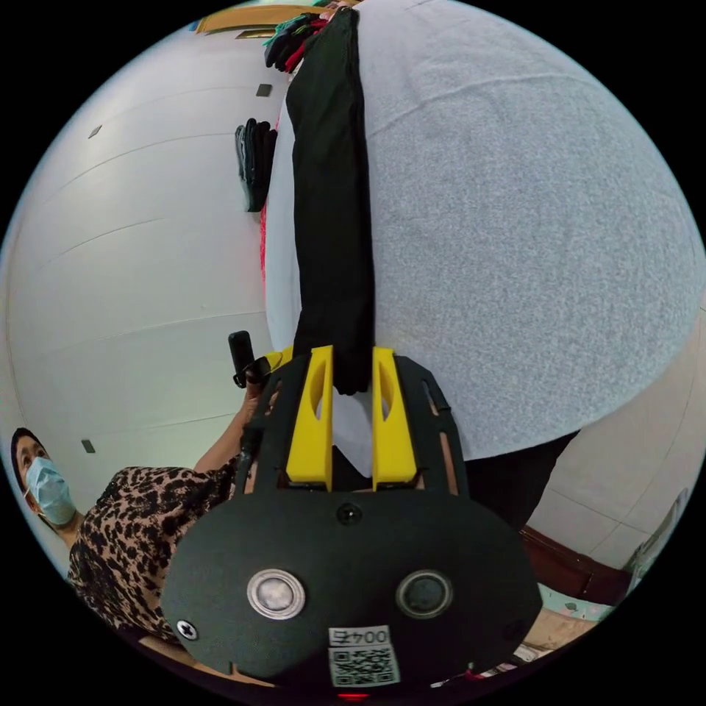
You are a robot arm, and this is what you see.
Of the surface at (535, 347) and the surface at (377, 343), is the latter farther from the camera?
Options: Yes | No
Yes
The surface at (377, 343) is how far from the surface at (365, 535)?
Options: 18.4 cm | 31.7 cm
18.4 cm
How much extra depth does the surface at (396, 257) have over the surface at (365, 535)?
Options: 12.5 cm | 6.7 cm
12.5 cm
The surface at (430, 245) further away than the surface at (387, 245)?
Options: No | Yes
No
